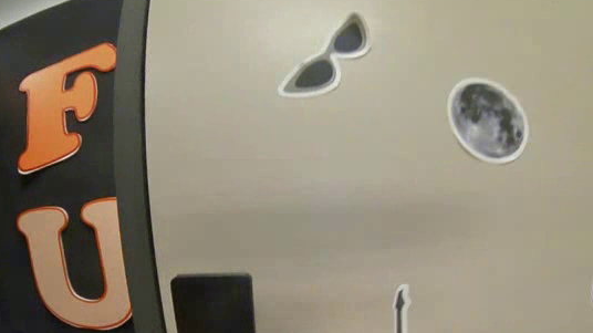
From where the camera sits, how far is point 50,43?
68.0cm

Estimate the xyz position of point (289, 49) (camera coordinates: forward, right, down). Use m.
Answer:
(0.161, -0.002, -0.064)

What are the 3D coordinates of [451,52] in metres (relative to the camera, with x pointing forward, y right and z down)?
(0.161, 0.075, -0.070)

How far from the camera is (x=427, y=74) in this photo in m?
0.160

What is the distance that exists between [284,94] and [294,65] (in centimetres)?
1.7

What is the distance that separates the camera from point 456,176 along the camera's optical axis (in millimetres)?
154

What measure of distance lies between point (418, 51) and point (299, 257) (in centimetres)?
12.5

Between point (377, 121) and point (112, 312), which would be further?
point (112, 312)

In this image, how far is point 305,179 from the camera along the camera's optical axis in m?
0.155

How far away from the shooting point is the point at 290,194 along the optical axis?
6.07 inches

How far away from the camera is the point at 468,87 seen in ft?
0.522

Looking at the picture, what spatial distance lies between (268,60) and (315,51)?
2.2 centimetres

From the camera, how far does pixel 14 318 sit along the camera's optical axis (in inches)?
21.16

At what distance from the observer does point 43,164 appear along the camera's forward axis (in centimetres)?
61.2

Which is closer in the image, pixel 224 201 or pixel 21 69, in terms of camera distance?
pixel 224 201

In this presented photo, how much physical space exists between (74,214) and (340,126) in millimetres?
621

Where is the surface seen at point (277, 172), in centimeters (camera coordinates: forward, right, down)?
(15.5, -0.8, 0.3)

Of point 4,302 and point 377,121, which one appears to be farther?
point 4,302

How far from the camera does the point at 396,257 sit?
151 mm

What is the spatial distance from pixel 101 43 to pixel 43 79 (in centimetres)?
15.5

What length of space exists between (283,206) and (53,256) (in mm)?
643
